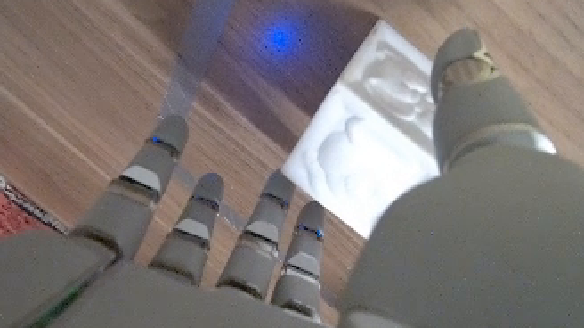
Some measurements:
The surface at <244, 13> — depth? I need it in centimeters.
20.2 centimeters
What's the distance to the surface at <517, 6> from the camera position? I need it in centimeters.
15.0 centimeters
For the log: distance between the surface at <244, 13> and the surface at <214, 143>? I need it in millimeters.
92 millimeters
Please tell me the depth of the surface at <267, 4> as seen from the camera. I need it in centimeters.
19.4 centimeters
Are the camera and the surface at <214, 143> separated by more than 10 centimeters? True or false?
true
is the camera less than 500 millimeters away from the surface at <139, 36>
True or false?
true
